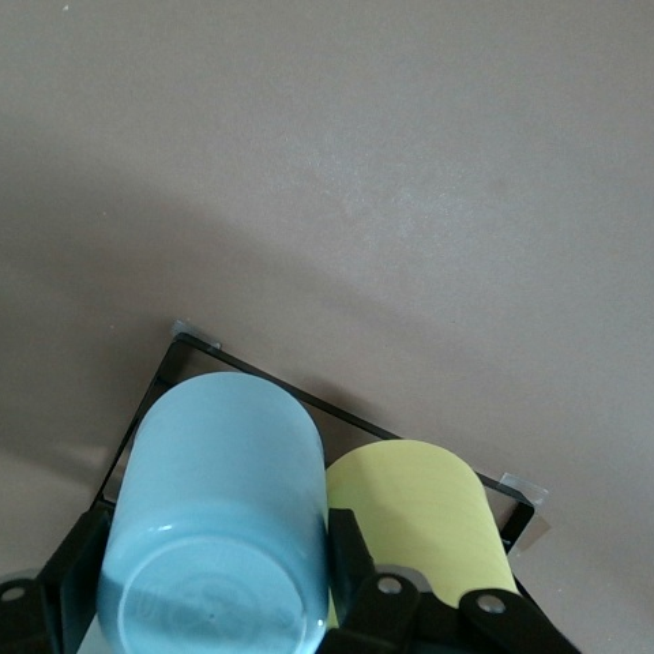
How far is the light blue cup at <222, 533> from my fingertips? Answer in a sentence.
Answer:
Measured at the fingertips, my distance to the light blue cup at <222, 533> is 45mm.
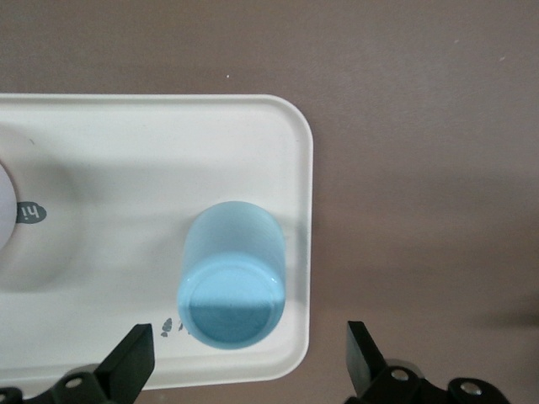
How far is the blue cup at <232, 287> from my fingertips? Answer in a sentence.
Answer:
Measured at the fingertips, my distance to the blue cup at <232, 287> is 26mm.
